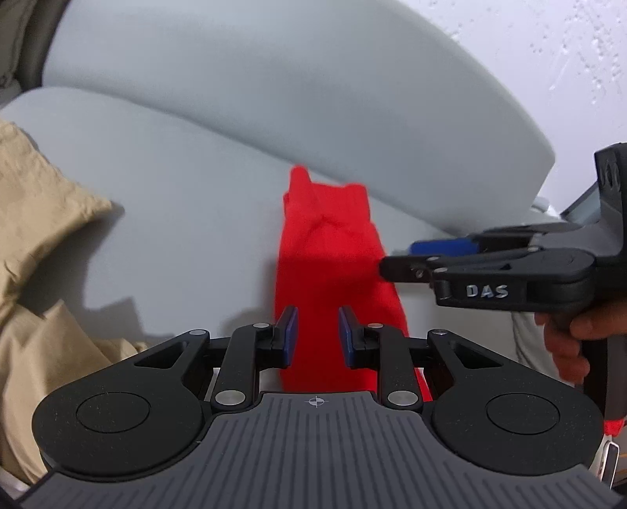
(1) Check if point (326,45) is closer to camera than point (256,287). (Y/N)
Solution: N.
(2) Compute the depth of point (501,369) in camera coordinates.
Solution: 65 millimetres.
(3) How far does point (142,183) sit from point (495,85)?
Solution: 472 millimetres.
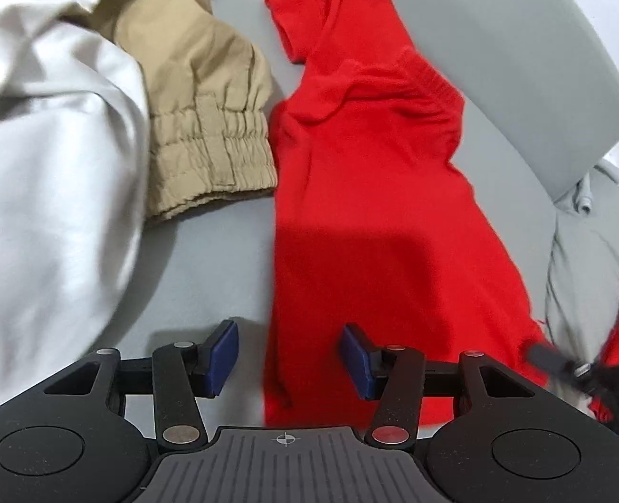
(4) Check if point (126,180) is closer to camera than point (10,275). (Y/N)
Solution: N.
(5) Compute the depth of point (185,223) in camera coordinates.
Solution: 149 millimetres.
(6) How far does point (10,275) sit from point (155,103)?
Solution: 87 millimetres.
